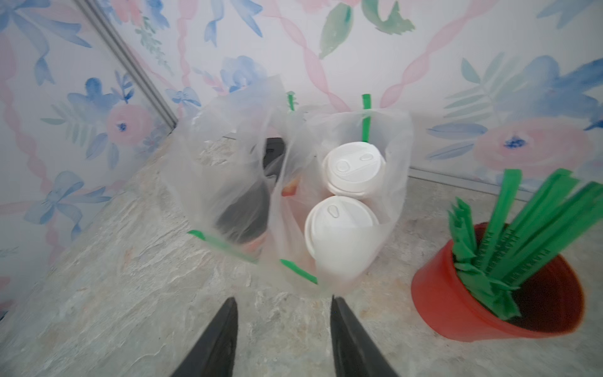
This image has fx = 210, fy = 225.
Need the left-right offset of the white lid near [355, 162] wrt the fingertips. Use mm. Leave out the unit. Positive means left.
-89

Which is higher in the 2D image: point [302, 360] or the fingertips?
the fingertips

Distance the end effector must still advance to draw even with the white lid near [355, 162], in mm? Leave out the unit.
212

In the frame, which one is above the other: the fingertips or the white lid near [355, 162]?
the white lid near [355, 162]

